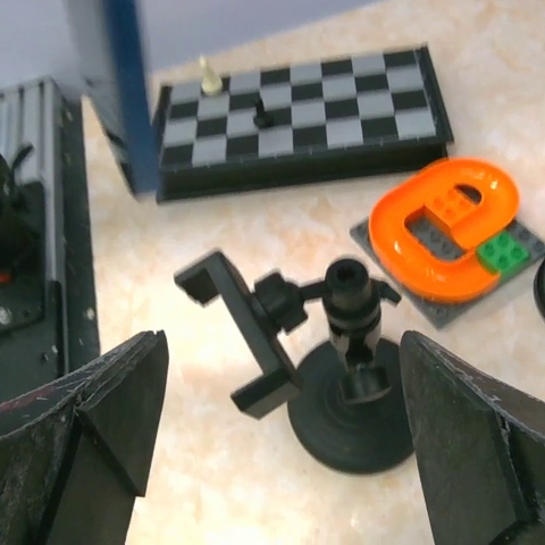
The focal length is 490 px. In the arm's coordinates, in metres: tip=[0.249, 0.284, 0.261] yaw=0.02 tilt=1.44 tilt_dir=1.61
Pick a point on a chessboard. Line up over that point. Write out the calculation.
Chessboard: pixel (354, 107)
Going straight down, the gripper lands at: (325, 490)
Offset right in the picture ≈ 0.045 m
Offset up in the picture ≈ 0.369 m
Picture right, in the arm's axes = (cos(yaw), sin(yaw)) = (cos(0.02), sin(0.02)) = (1.000, 0.020)
Picture up, in the arm's axes = (-sin(yaw), cos(yaw)) = (-0.020, 1.000)
Move = offset right · picture right + offset up · picture up = 0.045 · (1.000, 0.020) + 0.369 · (-0.020, 1.000) = (0.038, 0.370) m
Goal = tip + move = (0.249, 0.284) + (0.038, 0.370) = (0.287, 0.654) m
Distance to move = √(0.038² + 0.370²) = 0.372 m
Lined up to begin with (within 0.02 m)? 0.372 ≥ 0.02, so no
